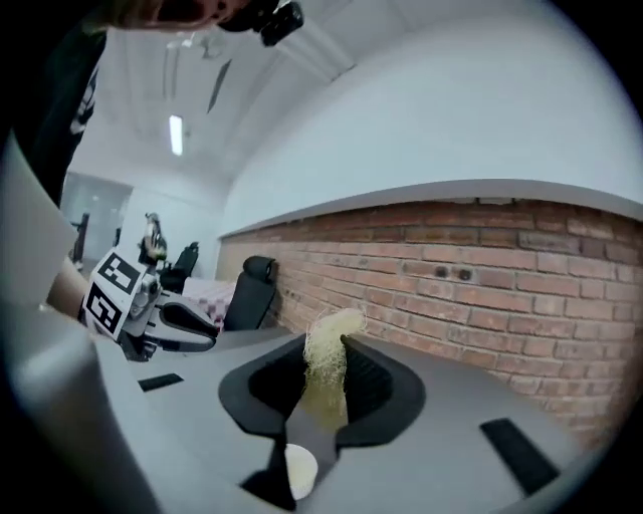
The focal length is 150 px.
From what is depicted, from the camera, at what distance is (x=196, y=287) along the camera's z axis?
3.944 ft

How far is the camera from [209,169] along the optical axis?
3075 millimetres

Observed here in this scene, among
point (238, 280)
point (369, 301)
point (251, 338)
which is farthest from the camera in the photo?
point (238, 280)

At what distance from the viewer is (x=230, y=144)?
2.408 m

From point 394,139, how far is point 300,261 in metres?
0.779

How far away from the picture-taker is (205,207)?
3.155 m

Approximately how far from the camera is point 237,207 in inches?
82.29

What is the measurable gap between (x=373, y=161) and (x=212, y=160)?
4.342m

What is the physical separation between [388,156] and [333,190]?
10.41 inches

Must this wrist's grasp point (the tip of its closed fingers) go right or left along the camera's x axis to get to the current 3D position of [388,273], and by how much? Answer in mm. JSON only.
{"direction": "right", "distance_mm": 247}

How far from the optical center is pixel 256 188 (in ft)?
5.006

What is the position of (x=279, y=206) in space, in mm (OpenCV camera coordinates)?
(-303, -353, 976)

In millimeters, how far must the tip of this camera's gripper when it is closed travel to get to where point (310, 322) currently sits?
728

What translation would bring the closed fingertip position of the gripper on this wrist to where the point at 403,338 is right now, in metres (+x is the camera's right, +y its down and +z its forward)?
(0.280, 0.226, 0.353)

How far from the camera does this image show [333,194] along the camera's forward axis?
2.056ft

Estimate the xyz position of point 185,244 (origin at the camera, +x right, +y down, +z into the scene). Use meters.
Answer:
(-3.351, -0.340, 2.908)

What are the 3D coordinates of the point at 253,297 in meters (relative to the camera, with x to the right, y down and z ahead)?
(-0.507, 0.280, 1.014)

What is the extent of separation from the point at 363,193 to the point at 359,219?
17.8cm

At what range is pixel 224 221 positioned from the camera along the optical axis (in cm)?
289.0

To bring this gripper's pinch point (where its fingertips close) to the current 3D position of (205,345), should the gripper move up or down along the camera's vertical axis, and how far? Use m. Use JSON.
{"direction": "down", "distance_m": 0.075}

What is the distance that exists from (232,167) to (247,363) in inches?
177.98

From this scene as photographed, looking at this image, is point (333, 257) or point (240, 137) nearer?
point (333, 257)

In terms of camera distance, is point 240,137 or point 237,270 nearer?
point 237,270

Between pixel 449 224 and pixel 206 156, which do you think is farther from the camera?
pixel 206 156

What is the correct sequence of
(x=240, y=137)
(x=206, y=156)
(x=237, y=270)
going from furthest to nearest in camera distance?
1. (x=206, y=156)
2. (x=240, y=137)
3. (x=237, y=270)

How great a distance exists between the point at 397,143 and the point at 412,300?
0.562 m

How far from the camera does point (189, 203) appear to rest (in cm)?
287.6
